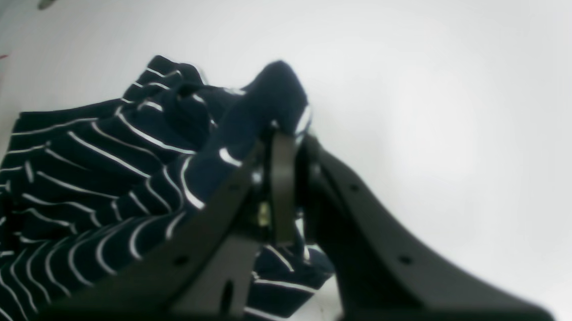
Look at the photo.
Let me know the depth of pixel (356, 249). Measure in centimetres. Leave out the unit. 6.9
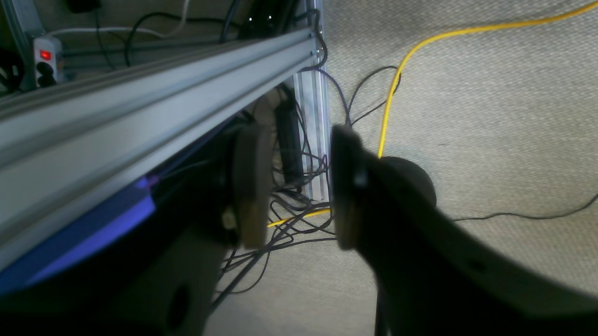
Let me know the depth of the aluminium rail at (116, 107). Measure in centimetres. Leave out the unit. 20.9
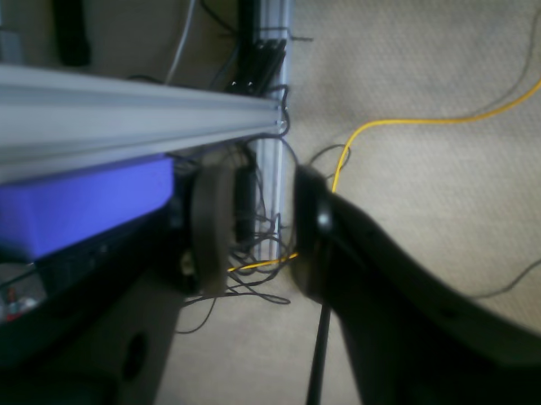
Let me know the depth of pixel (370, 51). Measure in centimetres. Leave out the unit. 73.6
